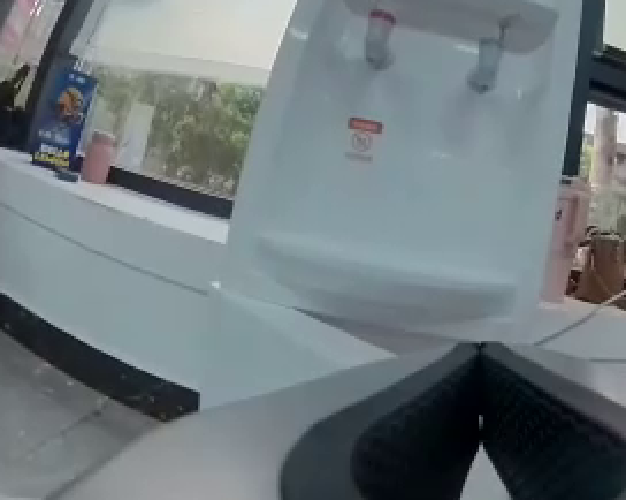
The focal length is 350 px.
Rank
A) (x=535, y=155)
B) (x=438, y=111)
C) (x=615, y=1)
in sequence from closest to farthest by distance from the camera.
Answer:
(x=535, y=155) → (x=438, y=111) → (x=615, y=1)

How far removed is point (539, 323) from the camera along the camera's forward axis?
1.712 feet

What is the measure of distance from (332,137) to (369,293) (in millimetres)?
154

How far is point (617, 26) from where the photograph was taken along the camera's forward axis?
67.2 cm

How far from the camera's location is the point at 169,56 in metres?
1.080

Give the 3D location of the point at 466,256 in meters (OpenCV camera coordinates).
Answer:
(0.136, 0.010, 0.301)

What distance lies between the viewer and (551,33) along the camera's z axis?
0.247 m

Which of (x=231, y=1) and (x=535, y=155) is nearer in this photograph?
(x=535, y=155)

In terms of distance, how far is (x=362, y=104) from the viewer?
328 mm

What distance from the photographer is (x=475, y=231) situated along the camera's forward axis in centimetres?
29.8

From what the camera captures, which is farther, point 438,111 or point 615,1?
point 615,1

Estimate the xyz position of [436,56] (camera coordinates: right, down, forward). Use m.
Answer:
(0.112, -0.196, 0.304)

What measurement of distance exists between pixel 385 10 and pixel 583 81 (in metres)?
0.777

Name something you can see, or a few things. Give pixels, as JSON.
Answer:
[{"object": "white water dispenser", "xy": [410, 125]}]

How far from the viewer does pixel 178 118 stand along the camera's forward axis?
3.589ft

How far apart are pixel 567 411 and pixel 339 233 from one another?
287 millimetres

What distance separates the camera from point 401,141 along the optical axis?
1.050 feet

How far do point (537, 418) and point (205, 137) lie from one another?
44.45 inches
